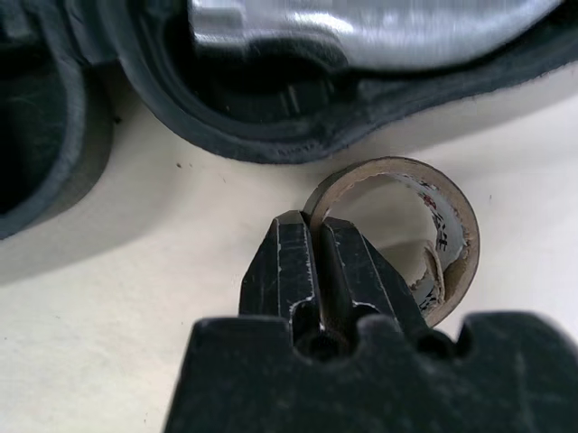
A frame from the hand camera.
the depth at the spot at pixel column 329, row 61? Tell me briefly. Approximately 8.5 centimeters.
In this picture, how far from the camera is the spot at pixel column 283, row 313? Tell me briefly. Approximately 6.4 centimeters.
whats closer to the camera the spot at pixel column 174, row 145 or the spot at pixel column 447, row 23
Tell me briefly. That's the spot at pixel column 447, row 23.
How far is the spot at pixel column 345, row 326 away from the spot at pixel column 283, row 313? Tell me briefly. Approximately 1.2 centimeters.
i need the depth for the spot at pixel column 321, row 121
Tell me briefly. 8.1 centimeters, roughly.
How far into the scene is the spot at pixel column 345, row 326, counting from the camera? Tell me briefly. Roughly 6.6 centimeters from the viewpoint.
Given 20 centimeters, is the spot at pixel column 93, row 44 nearer the camera than that? yes
